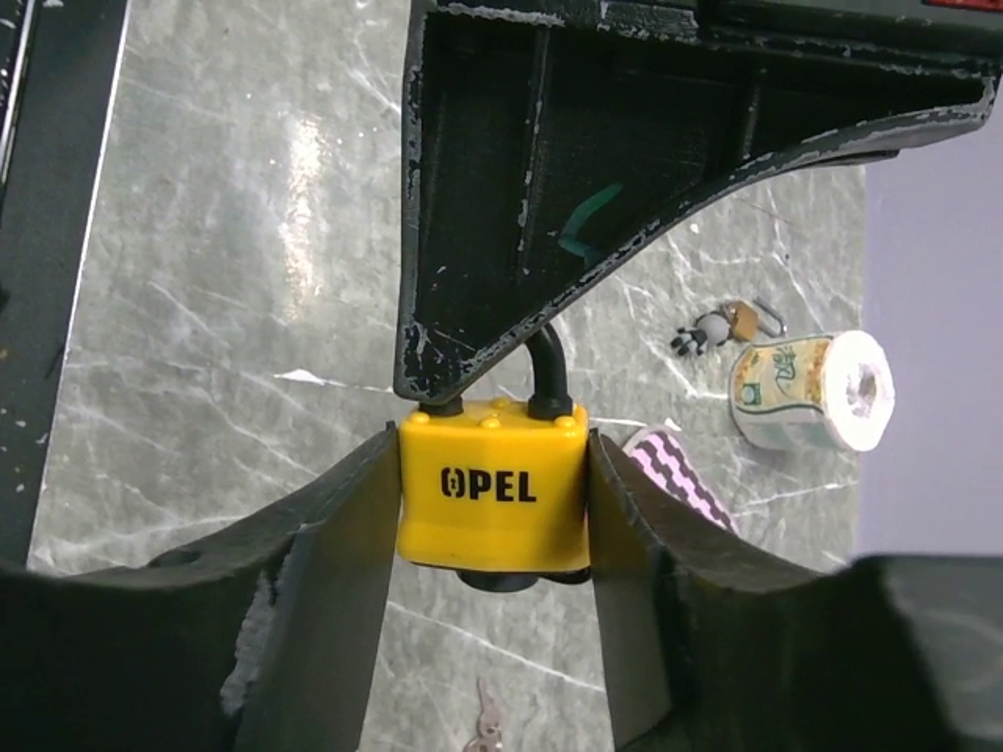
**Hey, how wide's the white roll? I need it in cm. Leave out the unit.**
9.1

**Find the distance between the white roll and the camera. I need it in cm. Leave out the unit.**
48.0

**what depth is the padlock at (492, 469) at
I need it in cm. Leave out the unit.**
13.9

